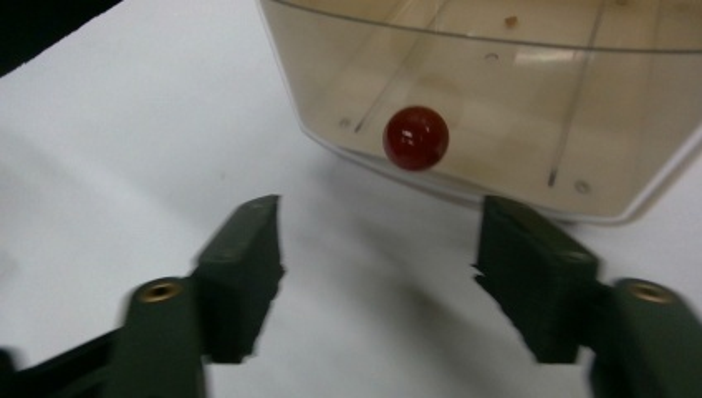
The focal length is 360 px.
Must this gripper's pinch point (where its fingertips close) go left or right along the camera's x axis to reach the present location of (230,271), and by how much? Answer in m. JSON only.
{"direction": "left", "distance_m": 0.031}

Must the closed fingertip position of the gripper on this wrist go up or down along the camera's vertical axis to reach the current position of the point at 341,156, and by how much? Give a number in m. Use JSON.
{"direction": "up", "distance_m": 0.027}

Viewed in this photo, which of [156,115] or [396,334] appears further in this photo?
[156,115]

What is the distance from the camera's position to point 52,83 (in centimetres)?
26.1

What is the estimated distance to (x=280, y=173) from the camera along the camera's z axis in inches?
6.86

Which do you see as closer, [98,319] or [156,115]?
[98,319]

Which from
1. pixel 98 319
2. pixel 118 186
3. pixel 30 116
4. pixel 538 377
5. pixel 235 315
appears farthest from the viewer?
pixel 30 116

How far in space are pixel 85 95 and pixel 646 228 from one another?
1.054ft

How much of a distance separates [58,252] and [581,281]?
0.207 metres

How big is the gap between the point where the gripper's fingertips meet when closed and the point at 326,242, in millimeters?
41

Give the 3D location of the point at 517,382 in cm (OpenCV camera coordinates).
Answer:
(5.1, 5.6, 10.8)

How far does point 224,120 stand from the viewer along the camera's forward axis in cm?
20.5

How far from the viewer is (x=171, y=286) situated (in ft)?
0.212

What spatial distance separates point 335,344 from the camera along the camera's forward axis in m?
0.124

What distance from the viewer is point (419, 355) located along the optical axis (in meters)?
0.117

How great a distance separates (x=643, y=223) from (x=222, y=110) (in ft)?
0.679

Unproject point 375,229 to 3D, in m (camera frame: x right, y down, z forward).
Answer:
(0.010, 0.013, 0.147)

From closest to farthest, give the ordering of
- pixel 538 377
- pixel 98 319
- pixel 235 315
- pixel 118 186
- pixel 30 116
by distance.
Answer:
pixel 235 315 → pixel 538 377 → pixel 98 319 → pixel 118 186 → pixel 30 116

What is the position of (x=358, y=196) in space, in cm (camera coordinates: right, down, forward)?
(0.4, -0.1, 15.8)

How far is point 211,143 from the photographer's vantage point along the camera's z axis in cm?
19.5

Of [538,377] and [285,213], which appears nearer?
[538,377]

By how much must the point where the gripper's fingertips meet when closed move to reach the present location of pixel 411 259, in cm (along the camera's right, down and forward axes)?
(1.4, 1.7, 2.4)

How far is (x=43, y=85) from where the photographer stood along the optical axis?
262mm

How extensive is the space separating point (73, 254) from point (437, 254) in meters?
0.164

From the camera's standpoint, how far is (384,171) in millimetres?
162

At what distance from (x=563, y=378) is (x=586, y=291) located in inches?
2.14

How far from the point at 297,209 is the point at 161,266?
0.063 m
